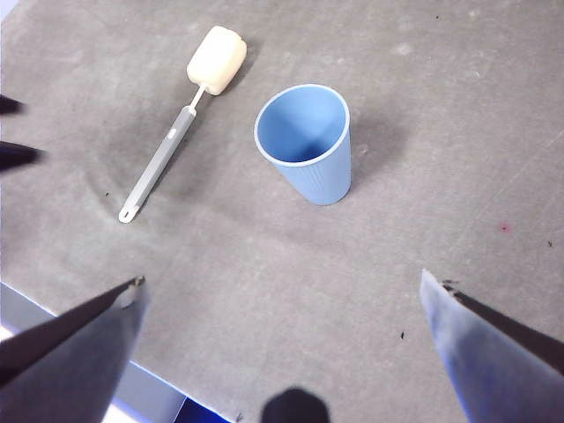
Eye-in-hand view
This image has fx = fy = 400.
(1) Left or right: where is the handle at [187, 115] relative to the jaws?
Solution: Left
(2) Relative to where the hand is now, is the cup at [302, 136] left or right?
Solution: Right
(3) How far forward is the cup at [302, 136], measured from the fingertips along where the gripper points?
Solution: 11.2 in
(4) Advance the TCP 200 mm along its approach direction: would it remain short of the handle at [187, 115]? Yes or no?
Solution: Yes
